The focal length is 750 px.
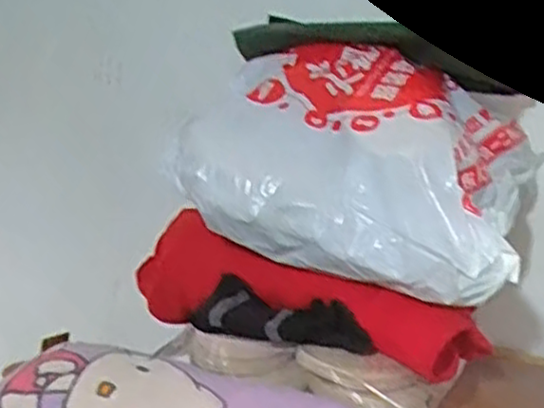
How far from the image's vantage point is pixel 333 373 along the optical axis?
0.609 metres

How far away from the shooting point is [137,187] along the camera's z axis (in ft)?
4.488

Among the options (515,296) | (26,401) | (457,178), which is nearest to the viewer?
(26,401)

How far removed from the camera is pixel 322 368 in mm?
613

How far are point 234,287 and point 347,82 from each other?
21.8cm

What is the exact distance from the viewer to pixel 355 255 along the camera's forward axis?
0.610m

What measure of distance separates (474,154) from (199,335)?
0.284 metres

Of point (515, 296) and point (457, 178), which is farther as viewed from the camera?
point (515, 296)

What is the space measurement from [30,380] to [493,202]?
416 mm

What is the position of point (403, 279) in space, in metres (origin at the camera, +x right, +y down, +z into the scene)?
(0.105, 0.061, 0.601)

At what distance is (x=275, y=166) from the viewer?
643 mm

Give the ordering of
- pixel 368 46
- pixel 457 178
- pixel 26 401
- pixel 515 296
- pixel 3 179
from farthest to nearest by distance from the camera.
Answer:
pixel 3 179, pixel 515 296, pixel 368 46, pixel 457 178, pixel 26 401

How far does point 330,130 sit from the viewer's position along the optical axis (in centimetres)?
65.4

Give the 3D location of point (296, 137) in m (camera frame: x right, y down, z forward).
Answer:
(0.022, -0.059, 0.655)

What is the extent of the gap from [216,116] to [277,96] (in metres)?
0.059

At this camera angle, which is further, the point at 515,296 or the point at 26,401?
the point at 515,296

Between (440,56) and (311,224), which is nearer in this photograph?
(311,224)

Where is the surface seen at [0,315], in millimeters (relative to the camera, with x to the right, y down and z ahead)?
(-479, 197, 1302)

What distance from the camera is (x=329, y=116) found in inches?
26.11

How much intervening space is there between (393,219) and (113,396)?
0.257 m

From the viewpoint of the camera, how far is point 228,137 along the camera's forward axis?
65.6 cm

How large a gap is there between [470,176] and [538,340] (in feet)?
1.034

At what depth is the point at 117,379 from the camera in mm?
542
